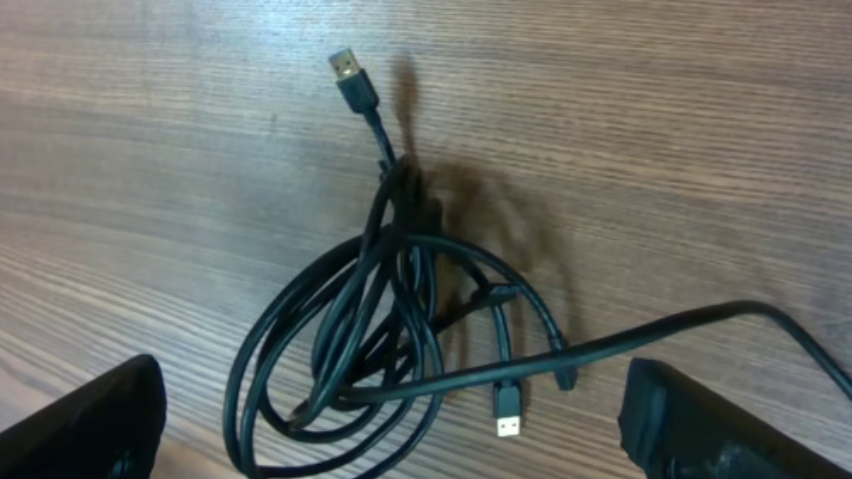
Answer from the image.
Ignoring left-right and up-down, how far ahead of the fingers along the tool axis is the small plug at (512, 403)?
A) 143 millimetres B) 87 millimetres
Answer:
A)
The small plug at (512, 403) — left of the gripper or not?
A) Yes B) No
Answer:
B)
